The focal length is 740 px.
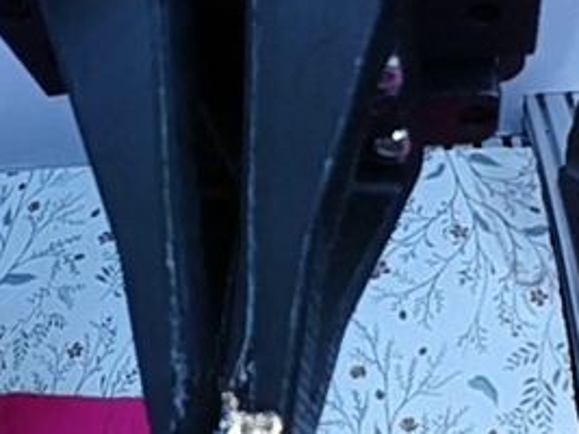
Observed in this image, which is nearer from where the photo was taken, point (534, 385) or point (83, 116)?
point (83, 116)

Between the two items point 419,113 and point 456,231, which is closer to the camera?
point 419,113

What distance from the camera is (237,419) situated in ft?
0.289

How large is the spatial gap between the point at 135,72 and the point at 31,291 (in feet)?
1.864

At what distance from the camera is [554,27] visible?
2.176ft

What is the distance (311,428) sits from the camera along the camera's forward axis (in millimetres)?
98

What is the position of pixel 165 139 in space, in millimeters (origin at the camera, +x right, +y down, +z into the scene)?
(-17, -10, 98)

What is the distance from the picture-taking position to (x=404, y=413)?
48.8cm

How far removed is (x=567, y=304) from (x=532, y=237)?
0.233 feet

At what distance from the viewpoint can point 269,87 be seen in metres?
0.095

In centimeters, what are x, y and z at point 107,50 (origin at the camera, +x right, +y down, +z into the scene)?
(-2.6, -2.3, 10.1)

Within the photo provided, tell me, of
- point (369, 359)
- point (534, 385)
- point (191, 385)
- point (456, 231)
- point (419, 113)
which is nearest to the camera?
point (191, 385)

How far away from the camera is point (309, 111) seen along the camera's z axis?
0.307 ft

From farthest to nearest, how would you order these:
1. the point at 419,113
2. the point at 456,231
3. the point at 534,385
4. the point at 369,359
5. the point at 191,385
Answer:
the point at 456,231 > the point at 369,359 > the point at 534,385 > the point at 419,113 > the point at 191,385

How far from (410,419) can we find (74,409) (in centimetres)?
24.1

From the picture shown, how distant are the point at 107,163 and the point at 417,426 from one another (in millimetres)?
422

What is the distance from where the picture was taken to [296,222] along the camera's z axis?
0.092 m

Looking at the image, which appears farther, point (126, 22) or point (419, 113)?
point (419, 113)

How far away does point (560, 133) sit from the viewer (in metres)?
0.668

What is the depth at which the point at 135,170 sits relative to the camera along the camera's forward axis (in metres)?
0.098

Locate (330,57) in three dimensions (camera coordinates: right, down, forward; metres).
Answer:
(0.005, -0.021, 0.094)

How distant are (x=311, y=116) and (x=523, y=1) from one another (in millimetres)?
55
